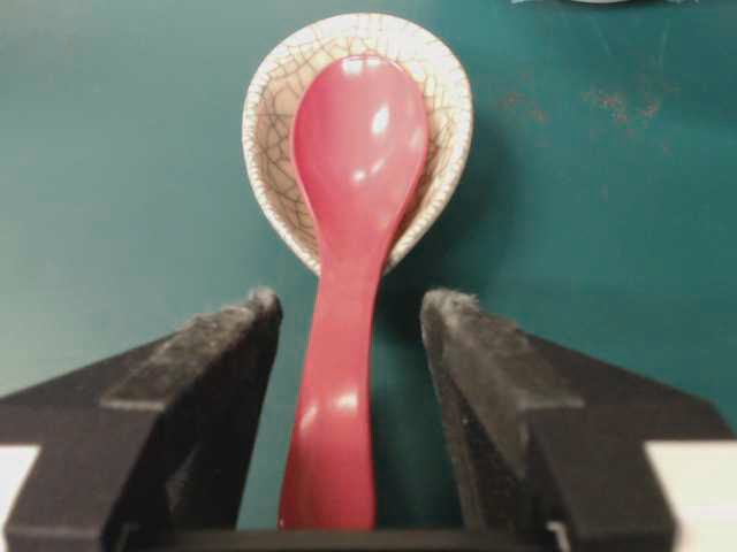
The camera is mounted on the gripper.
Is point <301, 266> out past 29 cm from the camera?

no

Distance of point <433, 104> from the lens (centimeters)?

Around 21 cm.

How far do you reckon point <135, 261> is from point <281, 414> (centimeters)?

That's roughly 6 cm.

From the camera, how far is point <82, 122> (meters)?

0.24 m.

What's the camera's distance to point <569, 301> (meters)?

Around 0.20 m.

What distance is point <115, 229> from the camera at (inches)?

Roughly 9 in from the viewpoint.

